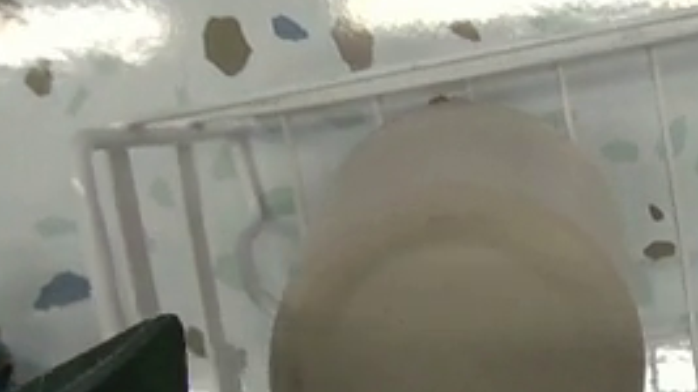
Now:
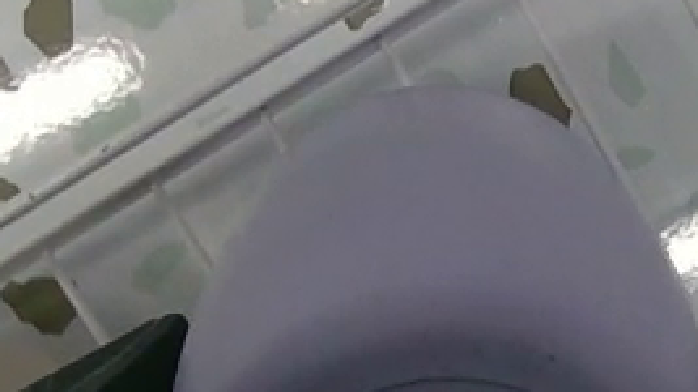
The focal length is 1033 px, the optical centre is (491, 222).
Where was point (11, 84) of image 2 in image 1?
out of view
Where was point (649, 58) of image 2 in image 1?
out of view
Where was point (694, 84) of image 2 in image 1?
out of view
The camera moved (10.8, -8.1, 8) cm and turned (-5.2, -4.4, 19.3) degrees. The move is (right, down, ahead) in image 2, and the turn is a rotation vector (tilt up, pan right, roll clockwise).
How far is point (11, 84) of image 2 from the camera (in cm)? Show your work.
Same point in image 1: out of view, so can't triangulate
Depth by eye ≈ 23.8 cm
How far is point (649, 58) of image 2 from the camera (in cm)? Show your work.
Same point in image 1: out of view, so can't triangulate
Depth by eye ≈ 23.7 cm
